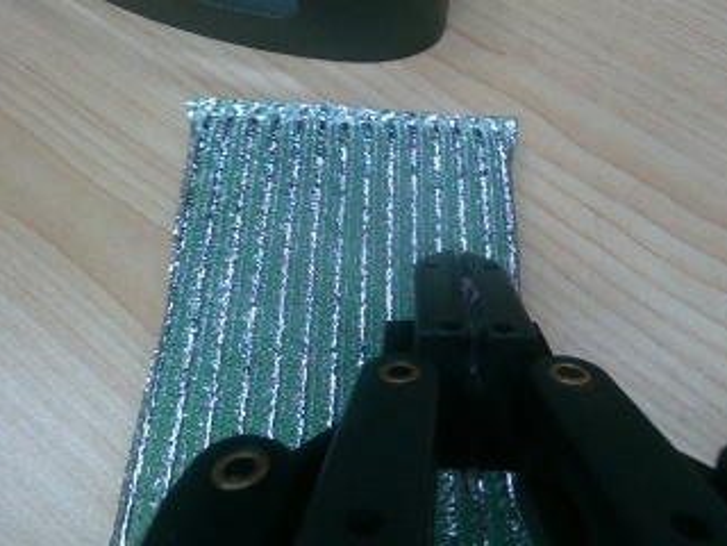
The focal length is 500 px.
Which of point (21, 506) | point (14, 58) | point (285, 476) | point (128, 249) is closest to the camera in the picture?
point (285, 476)

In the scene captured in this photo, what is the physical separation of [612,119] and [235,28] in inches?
5.02

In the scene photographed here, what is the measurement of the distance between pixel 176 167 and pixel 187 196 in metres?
0.012

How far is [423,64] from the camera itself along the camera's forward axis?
16.6 centimetres

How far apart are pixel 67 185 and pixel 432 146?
0.104 meters

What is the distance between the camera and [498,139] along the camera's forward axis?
0.151 m

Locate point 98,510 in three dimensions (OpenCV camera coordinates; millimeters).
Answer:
(-57, 52, 113)

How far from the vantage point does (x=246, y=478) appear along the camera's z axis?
58mm

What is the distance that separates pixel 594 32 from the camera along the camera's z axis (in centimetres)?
17.4

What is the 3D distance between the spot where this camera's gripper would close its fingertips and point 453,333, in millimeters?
32

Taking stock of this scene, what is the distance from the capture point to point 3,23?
170 millimetres

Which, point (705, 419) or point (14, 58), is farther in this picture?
point (14, 58)

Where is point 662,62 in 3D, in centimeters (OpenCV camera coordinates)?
(10.8, -7.6, 16.9)

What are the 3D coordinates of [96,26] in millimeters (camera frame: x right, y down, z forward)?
(-88, -82, 171)

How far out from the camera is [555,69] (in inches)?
6.53

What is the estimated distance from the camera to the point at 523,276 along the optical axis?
0.135m

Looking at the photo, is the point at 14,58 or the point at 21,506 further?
the point at 14,58

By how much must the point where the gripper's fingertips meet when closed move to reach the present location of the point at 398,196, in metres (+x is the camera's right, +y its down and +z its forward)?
(-0.009, -0.027, 0.023)

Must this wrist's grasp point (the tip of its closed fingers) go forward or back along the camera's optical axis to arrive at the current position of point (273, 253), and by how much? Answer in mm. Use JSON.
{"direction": "forward", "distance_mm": 22}

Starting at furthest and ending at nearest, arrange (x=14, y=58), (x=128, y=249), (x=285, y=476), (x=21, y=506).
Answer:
1. (x=14, y=58)
2. (x=128, y=249)
3. (x=21, y=506)
4. (x=285, y=476)

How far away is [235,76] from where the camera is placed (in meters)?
0.163

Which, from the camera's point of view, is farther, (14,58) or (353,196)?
(14,58)

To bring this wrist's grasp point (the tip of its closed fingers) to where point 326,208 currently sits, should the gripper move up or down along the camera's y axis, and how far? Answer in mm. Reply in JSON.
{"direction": "up", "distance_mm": 23}

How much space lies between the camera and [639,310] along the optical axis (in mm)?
131

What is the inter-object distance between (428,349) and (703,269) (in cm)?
10.6

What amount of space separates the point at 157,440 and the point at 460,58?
0.147 meters

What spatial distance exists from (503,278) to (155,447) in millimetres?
87
